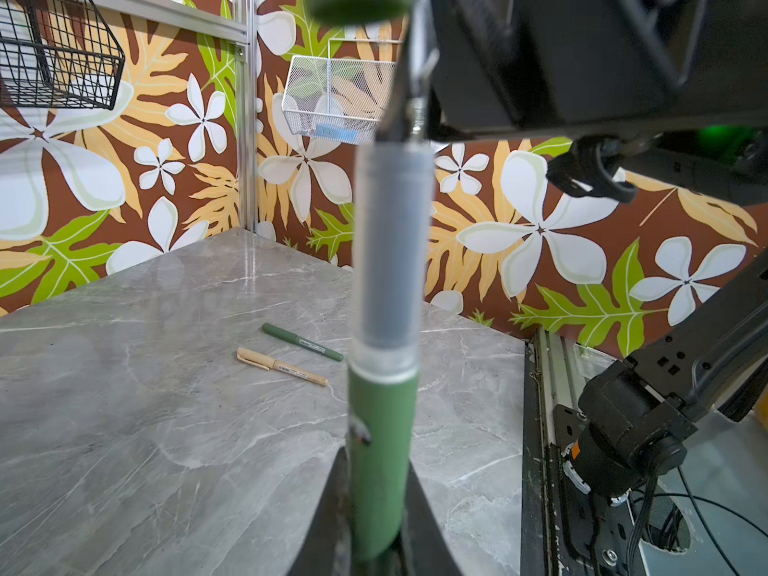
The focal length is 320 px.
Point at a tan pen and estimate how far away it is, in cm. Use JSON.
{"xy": [248, 356], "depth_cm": 45.6}
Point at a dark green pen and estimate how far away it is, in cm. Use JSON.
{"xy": [273, 330], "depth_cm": 51.1}
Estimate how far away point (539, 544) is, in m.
0.329
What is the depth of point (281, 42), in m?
0.647
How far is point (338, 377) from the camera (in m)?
0.467
